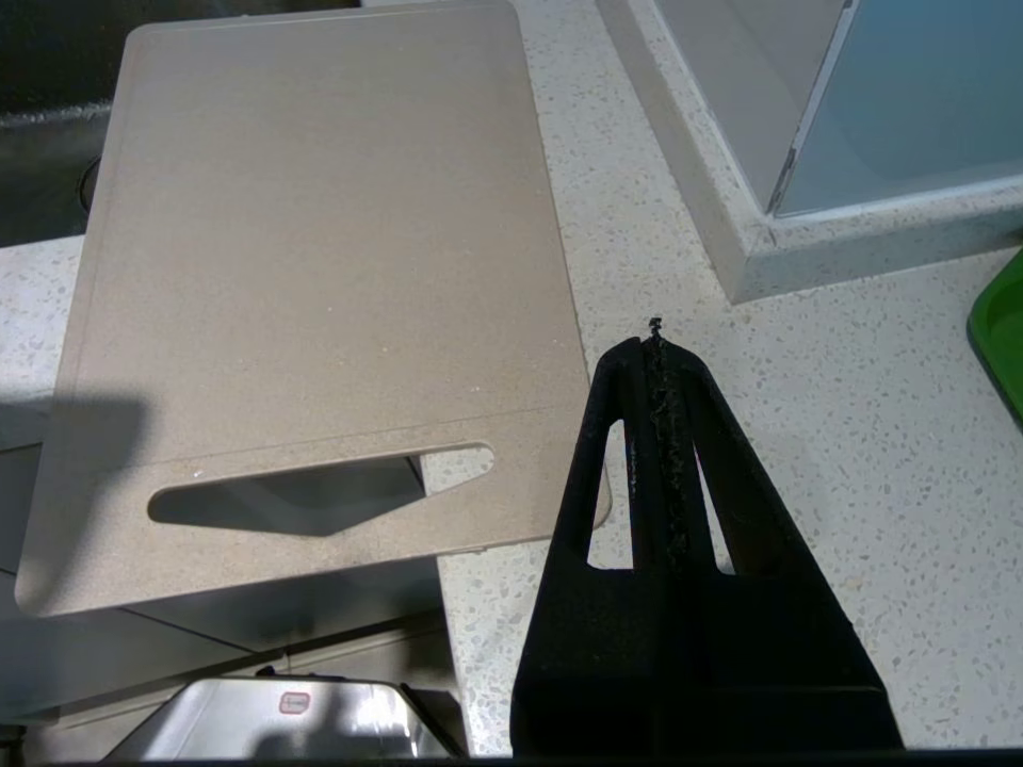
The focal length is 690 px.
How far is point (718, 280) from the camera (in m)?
0.355
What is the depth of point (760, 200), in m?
0.323
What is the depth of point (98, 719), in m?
1.023
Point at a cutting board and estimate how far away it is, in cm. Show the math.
Location: (323, 315)
Edges: (69, 325), (560, 248)
Span in pixels = sqrt((560 - 69)^2 + (325 - 248)^2) = 497 px
Physical span: about 24.9 cm
Distance = focal length * physical span / span in pixels = 690 * 24.9 / 497 = 34.6 cm
